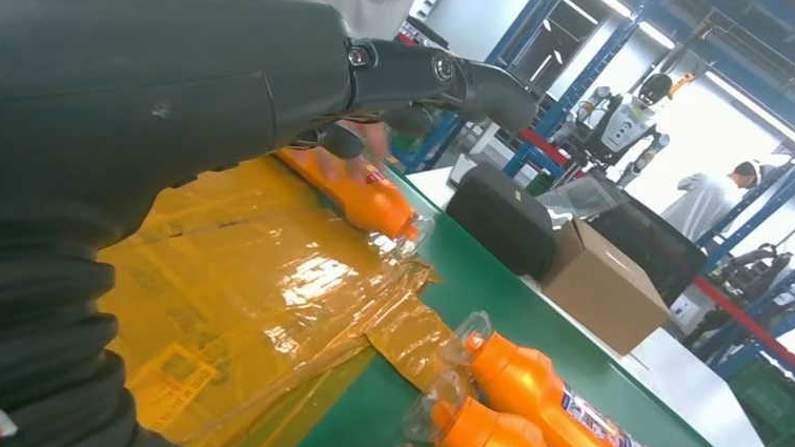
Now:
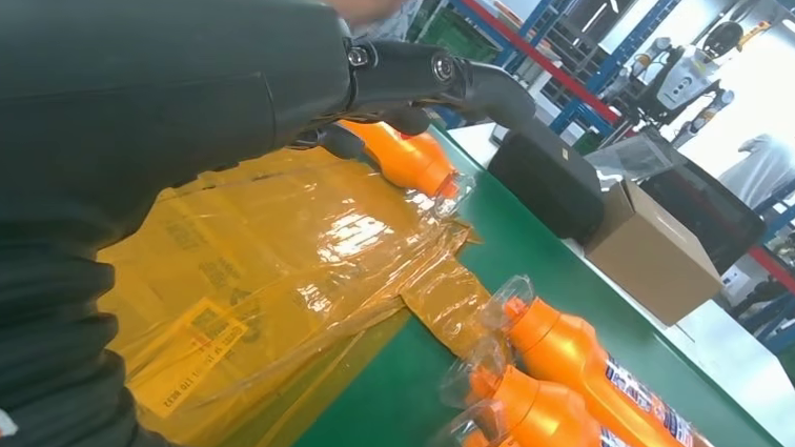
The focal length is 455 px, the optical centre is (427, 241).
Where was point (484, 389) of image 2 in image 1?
[444, 422]
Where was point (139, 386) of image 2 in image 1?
hidden
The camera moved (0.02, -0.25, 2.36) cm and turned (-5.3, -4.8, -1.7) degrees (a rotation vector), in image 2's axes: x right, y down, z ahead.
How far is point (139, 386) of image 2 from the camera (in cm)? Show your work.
In image 1: hidden, so can't triangulate
Depth ≈ 23.0 cm
